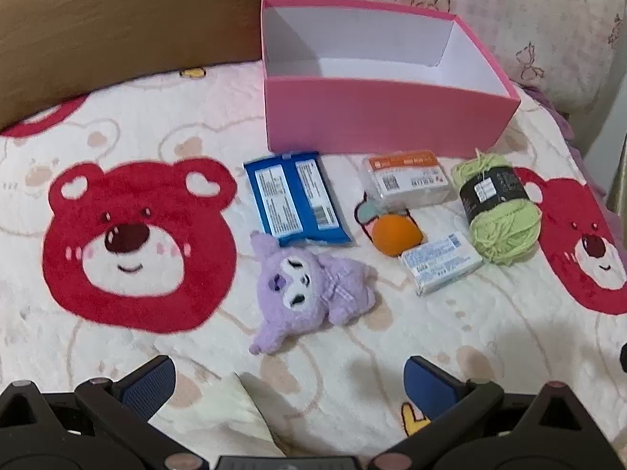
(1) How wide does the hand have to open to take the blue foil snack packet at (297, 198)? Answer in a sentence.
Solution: Measured across, the blue foil snack packet at (297, 198) comes to 0.079m.
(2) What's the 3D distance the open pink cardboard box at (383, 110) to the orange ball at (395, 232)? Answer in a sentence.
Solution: Measured point to point, the open pink cardboard box at (383, 110) and the orange ball at (395, 232) are 0.127m apart.
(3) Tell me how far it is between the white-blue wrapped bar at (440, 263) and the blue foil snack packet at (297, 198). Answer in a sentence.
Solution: A straight line from the white-blue wrapped bar at (440, 263) to the blue foil snack packet at (297, 198) would be 0.155m long.
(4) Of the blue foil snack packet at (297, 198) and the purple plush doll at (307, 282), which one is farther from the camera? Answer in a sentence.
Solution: Of the purple plush doll at (307, 282) and the blue foil snack packet at (297, 198), the one sitting further away is the blue foil snack packet.
